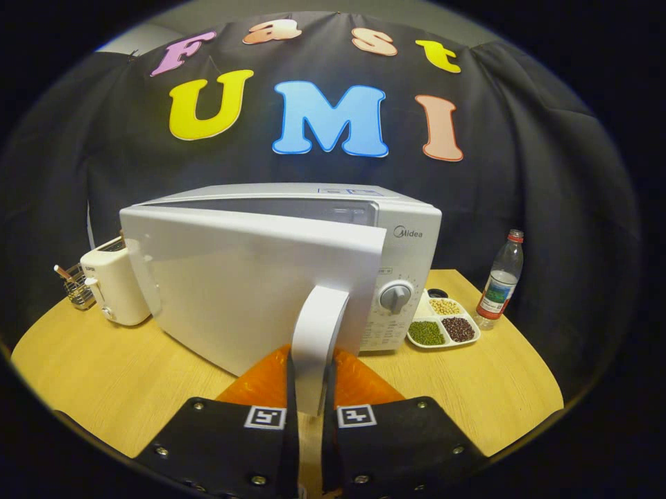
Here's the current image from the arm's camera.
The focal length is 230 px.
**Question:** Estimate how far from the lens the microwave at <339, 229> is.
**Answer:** roughly 12.2 cm

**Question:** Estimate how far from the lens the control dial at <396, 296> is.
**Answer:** roughly 24.0 cm

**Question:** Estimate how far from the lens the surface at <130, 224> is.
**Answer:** roughly 18.5 cm

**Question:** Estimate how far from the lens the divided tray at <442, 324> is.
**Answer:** roughly 35.8 cm

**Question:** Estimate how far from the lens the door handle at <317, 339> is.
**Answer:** roughly 10.7 cm

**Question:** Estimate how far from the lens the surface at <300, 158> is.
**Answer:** roughly 61.8 cm

